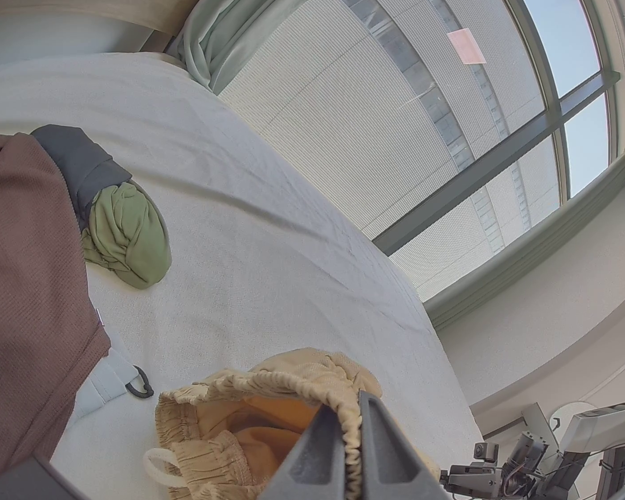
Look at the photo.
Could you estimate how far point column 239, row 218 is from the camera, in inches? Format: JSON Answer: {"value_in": 18.4}
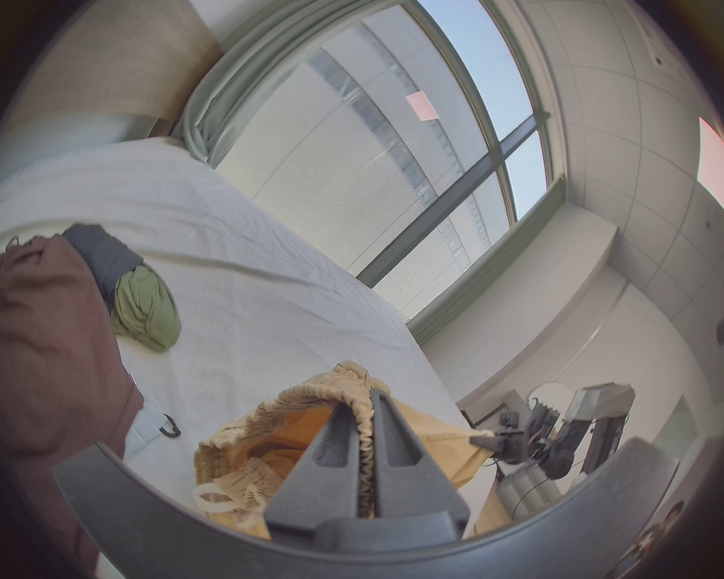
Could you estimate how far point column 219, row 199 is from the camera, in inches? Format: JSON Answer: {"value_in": 24.2}
